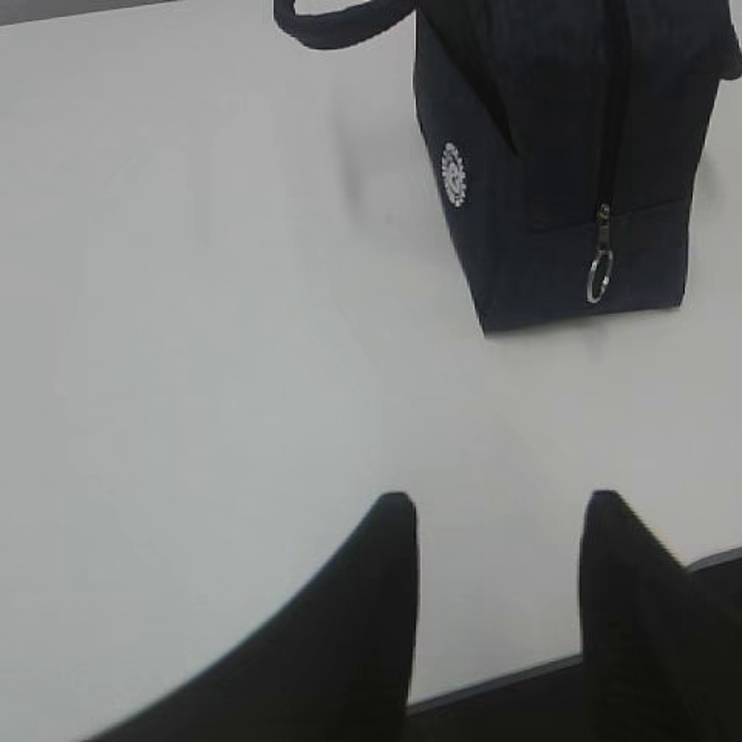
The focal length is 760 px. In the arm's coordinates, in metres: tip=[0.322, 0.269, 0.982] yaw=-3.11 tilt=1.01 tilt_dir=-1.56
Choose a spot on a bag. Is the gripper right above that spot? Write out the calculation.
Bag: at (561, 155)
Spot straight below the gripper: below the image
Error right in the image ≈ 0.032 m
Error up in the image ≈ 0.218 m
Image right, in the arm's axes = (cos(yaw), sin(yaw)) = (cos(-3.11), sin(-3.11)) = (-1.000, -0.032)
Image up, in the arm's axes = (-sin(yaw), cos(yaw)) = (0.032, -1.000)
Move = error right × image right + error up × image up = 0.032 × (-1.000, -0.032) + 0.218 × (0.032, -1.000) = (-0.025, -0.219) m
Goal = tip + move = (0.322, 0.269) + (-0.025, -0.219) = (0.297, 0.050) m
Distance to move = √((-0.025)² + (-0.219)²) = 0.220 m
Lined up (within 0.02 m)? 0.220 ≥ 0.02, so no
